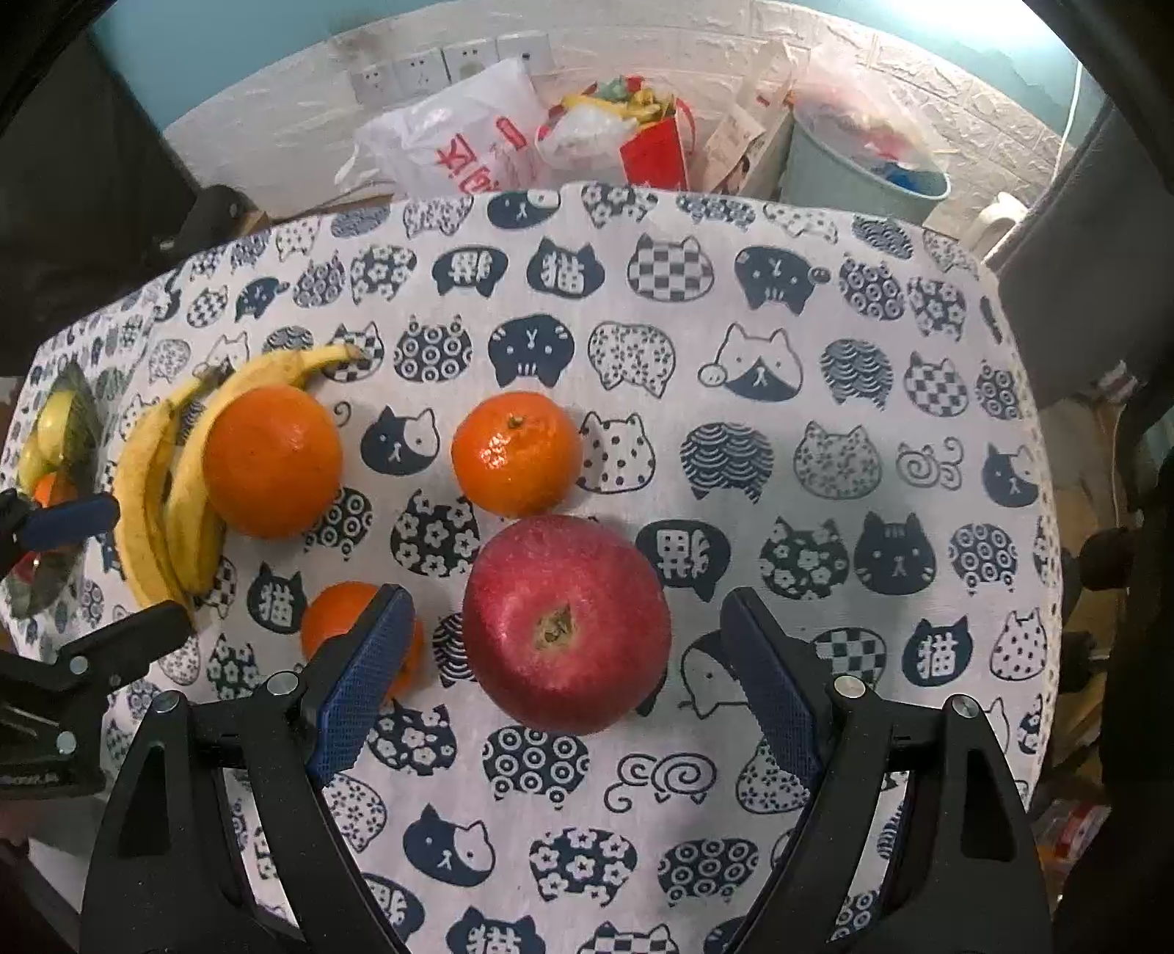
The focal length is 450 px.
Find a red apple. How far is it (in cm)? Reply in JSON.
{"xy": [564, 624], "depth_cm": 11.9}
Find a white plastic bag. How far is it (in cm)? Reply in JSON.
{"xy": [467, 137], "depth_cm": 48.9}
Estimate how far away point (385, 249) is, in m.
0.215
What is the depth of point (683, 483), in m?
0.184
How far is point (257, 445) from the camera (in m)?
0.146
